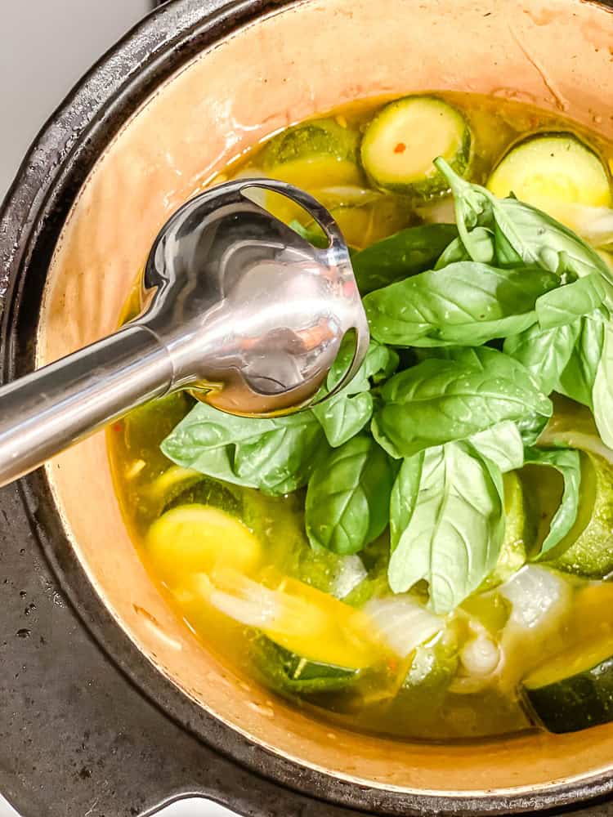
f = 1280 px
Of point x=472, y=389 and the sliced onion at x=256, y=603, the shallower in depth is point x=472, y=389.
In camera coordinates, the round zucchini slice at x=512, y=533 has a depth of forty centimetres.
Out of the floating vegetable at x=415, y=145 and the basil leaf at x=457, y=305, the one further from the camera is the floating vegetable.
